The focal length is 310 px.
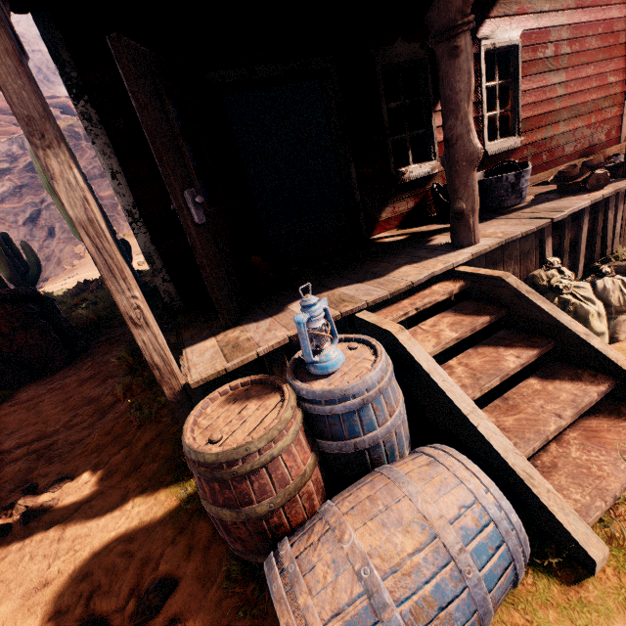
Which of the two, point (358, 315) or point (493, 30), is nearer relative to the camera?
point (358, 315)

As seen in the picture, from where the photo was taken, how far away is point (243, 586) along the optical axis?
171cm

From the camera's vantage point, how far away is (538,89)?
5.58 metres

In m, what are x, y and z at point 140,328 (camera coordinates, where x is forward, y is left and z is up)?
(2.04, 1.13, -0.10)

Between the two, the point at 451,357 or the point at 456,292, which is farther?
the point at 451,357

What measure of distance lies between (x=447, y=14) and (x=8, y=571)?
5309 millimetres

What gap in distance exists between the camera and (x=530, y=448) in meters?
1.82

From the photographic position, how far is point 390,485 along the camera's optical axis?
143 centimetres

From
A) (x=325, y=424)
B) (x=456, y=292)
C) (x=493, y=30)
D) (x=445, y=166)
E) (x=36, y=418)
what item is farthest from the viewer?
(x=493, y=30)

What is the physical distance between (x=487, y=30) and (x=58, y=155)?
6.19 m

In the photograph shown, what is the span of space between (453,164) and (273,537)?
10.7 feet

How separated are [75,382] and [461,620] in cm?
567

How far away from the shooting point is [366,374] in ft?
5.50

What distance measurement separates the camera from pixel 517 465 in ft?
5.48

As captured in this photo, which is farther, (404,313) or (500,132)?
(500,132)

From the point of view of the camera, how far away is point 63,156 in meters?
1.68

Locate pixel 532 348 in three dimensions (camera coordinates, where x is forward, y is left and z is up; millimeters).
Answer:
(2342, -1643, -267)

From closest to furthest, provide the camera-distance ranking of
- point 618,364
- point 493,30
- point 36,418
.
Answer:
point 618,364
point 36,418
point 493,30

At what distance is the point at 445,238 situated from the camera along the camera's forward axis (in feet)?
12.2

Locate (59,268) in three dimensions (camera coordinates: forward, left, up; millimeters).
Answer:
(22484, 18233, 3197)

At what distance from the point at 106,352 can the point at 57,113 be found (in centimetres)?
4486

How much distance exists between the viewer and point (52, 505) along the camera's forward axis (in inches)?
102

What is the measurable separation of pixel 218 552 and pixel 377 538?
124cm
